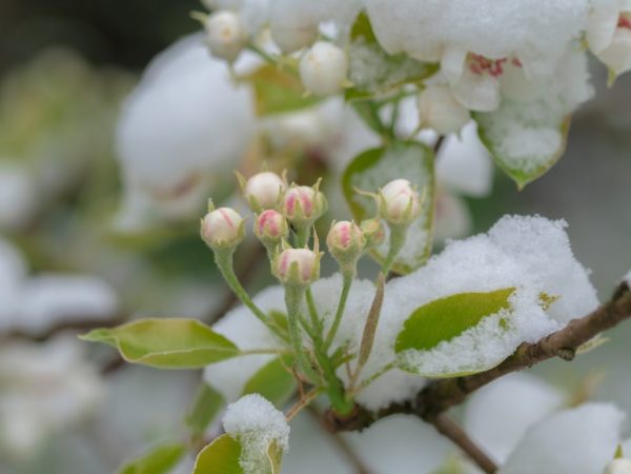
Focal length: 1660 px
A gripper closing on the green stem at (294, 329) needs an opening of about 2 mm.
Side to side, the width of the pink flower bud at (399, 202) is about 10 mm.
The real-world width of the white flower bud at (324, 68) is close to 12 mm.
